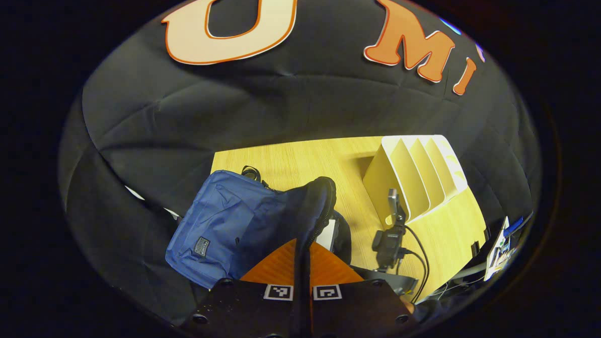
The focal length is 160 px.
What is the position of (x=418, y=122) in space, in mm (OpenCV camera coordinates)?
(561, -260, 585)

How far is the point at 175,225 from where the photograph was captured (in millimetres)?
540

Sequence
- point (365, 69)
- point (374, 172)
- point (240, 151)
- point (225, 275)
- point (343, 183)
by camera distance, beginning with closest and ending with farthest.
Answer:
point (225, 275), point (365, 69), point (374, 172), point (343, 183), point (240, 151)

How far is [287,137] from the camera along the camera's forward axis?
568 millimetres

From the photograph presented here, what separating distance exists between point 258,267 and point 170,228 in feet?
2.378

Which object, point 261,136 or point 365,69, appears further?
point 261,136

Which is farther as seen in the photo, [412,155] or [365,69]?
[412,155]

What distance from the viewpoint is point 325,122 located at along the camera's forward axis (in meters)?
0.523

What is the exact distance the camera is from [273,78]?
32.5 centimetres

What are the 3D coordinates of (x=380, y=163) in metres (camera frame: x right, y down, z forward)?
(0.224, -0.018, 0.410)

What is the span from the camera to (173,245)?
233mm

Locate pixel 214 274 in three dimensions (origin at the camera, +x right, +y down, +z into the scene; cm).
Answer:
(-17.6, 24.3, 22.7)

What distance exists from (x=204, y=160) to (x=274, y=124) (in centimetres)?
32.8

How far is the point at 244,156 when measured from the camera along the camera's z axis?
23.08 inches

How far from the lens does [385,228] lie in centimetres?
40.0

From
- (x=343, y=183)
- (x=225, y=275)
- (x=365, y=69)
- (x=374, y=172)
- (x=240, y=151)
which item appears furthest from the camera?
(x=240, y=151)

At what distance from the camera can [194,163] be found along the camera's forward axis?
1.751 feet

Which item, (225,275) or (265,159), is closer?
(225,275)

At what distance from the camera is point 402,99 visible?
44.3cm

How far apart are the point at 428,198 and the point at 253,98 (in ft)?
1.807

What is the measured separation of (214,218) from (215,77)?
1.223ft

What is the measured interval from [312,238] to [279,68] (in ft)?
1.232

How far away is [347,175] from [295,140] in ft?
0.785
